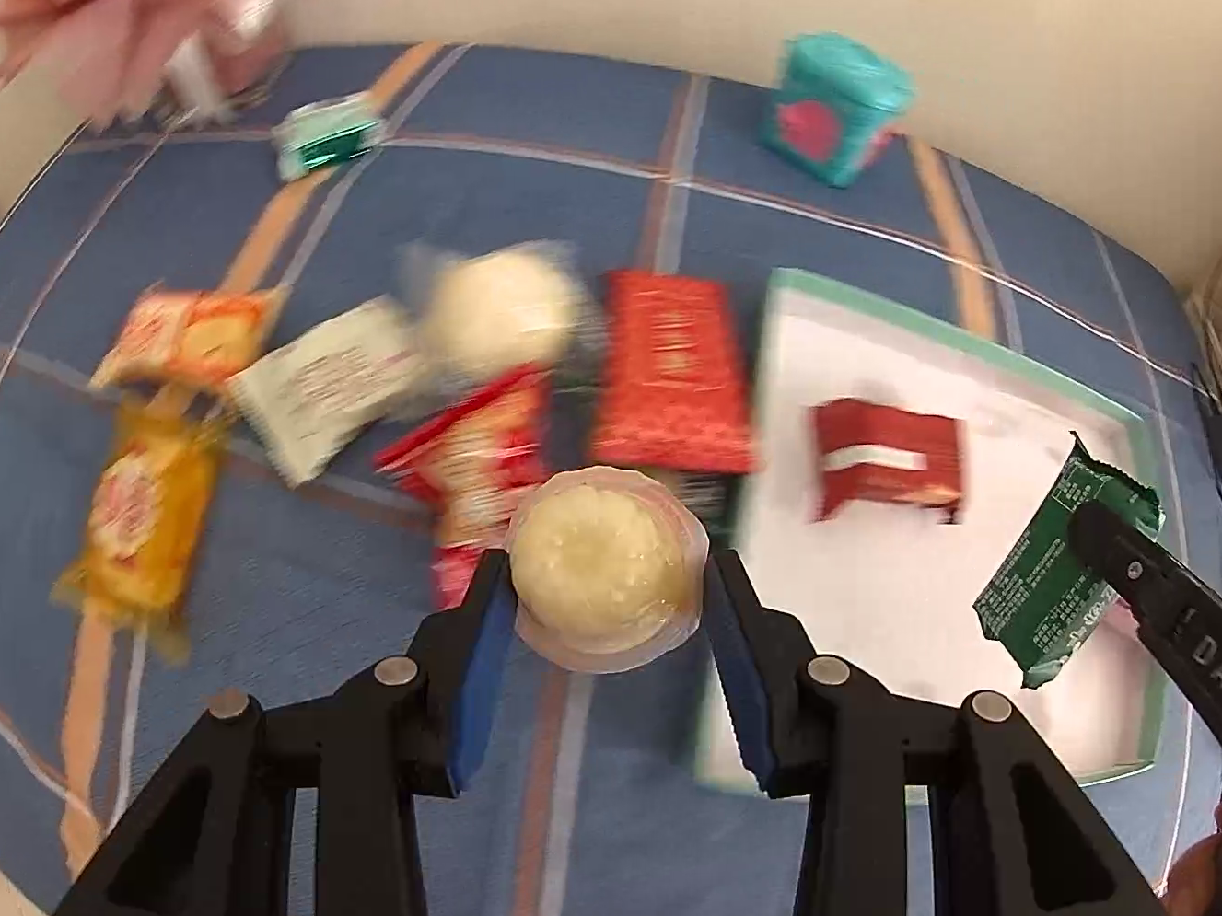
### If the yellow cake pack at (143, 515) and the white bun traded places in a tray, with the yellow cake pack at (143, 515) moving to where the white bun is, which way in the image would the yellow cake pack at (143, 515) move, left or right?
Right.

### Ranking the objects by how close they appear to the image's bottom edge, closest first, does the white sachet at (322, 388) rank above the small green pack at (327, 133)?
Yes.

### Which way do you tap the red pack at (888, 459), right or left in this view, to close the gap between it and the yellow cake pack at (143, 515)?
Left.

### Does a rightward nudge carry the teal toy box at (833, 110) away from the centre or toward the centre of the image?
Away from the centre.

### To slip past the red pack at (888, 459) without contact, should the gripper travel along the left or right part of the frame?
Left.

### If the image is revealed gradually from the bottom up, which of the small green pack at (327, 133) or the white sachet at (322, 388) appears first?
The white sachet.

